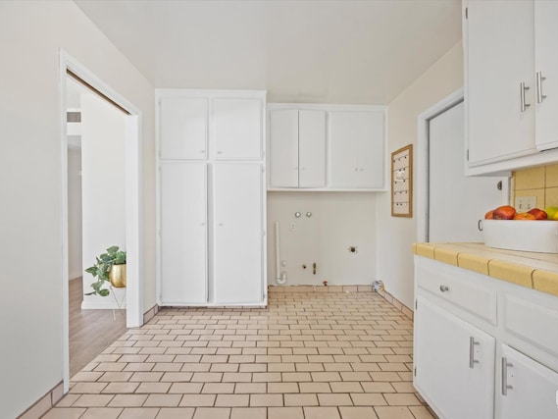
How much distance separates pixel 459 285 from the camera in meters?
1.45

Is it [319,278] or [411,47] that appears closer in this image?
[411,47]

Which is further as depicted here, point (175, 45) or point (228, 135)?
point (228, 135)

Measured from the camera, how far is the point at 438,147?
2.89 m

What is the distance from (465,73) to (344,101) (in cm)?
206

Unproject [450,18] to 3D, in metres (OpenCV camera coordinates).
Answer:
(1.12, -1.25, 2.12)

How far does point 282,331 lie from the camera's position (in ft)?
9.66

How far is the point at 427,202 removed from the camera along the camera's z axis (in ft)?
10.1

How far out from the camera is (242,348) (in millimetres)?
2572

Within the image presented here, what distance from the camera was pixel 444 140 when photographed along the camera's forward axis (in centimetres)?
279

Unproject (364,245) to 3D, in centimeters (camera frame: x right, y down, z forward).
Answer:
(115, 49, 437)

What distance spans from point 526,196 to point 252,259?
2489 millimetres

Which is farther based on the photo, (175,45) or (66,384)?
(175,45)

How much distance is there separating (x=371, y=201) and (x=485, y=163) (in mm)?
2637

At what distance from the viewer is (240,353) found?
8.14 feet

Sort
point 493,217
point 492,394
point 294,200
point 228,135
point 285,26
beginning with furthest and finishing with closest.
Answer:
point 294,200 → point 228,135 → point 285,26 → point 493,217 → point 492,394

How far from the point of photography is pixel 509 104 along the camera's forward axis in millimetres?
1564

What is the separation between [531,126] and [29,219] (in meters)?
2.45

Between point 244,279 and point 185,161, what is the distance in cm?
143

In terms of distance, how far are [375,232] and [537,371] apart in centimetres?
339

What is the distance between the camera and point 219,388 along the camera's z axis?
2.01 metres

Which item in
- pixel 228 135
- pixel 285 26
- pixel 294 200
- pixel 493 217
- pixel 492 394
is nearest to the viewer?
pixel 492 394

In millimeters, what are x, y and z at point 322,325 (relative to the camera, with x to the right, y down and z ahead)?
(411, 1102, 3082)
